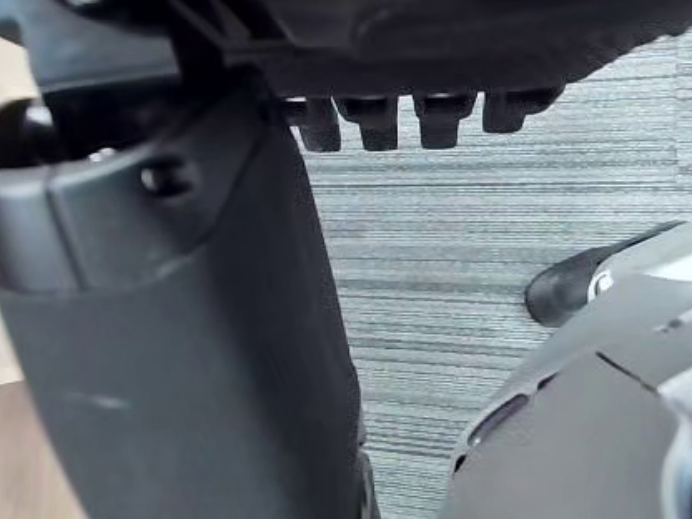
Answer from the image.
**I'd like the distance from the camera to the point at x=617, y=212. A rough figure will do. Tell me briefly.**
It's about 0.53 meters away.

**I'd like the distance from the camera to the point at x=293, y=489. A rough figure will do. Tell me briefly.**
It's about 0.08 meters away.

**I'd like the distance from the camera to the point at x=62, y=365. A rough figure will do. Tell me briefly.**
It's about 0.06 meters away.

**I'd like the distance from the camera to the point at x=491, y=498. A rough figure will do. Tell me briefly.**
It's about 0.08 meters away.

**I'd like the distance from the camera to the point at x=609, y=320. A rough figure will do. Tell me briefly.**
It's about 0.15 meters away.

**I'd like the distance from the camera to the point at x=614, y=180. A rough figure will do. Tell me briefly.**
It's about 0.53 meters away.

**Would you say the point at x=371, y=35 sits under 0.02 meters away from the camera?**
nope

